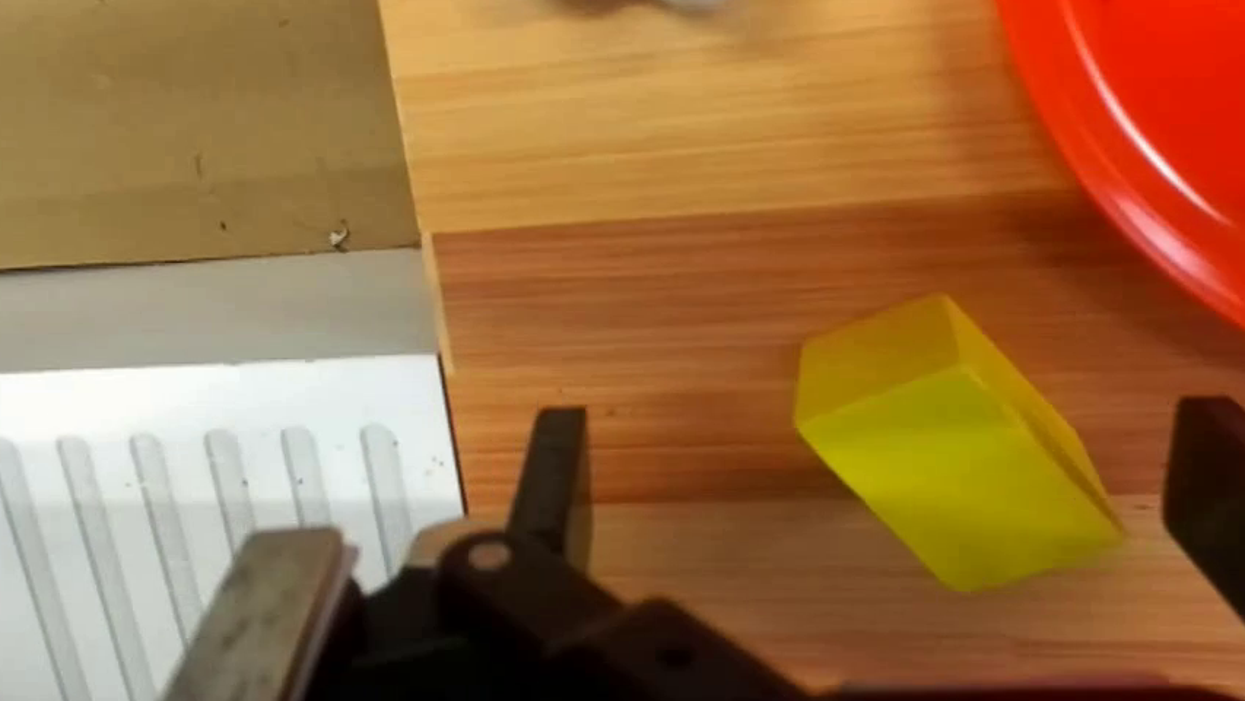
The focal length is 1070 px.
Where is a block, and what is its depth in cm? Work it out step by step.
Location: (939, 434)
Edge pixels: (839, 328), (1062, 566)
Size in pixels = sqrt((1062 - 839)**2 + (566 - 328)**2) = 326 px
Real size ~ 5.7 cm
Depth = focal length * real size / size in pixels = 1070 * 5.7 / 326 = 18.7 cm
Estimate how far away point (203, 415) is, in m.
0.238
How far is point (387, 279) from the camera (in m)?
0.291
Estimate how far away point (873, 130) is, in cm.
19.4
